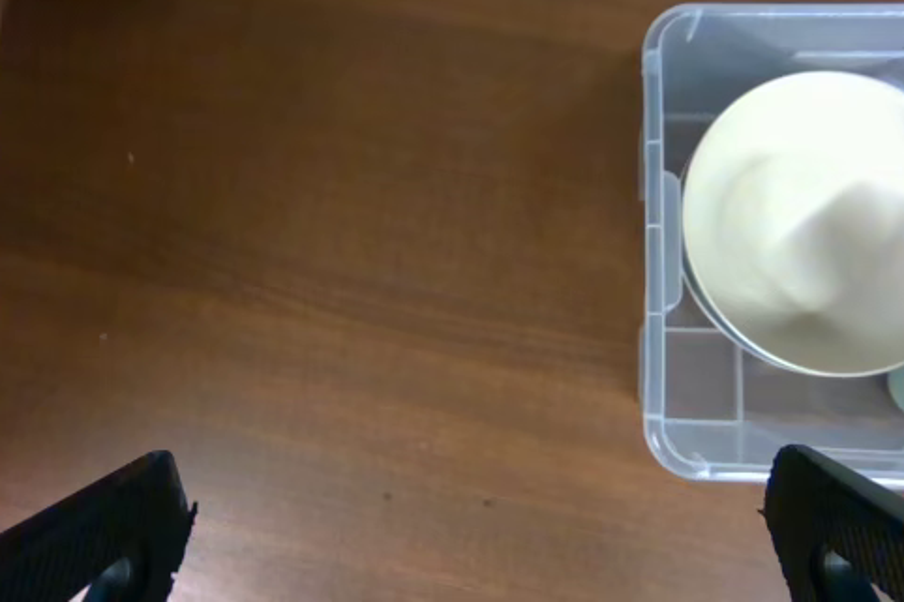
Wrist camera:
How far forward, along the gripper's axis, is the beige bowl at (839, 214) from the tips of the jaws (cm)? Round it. Around 35 cm to go.
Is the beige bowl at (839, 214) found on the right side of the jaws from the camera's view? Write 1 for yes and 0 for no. 1
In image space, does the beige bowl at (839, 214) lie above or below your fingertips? In the shot, the beige bowl at (839, 214) is above the fingertips.
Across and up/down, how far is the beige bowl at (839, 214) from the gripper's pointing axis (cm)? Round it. The gripper should go 26 cm to the right and 9 cm down.
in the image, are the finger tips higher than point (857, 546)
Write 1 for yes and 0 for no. 1.
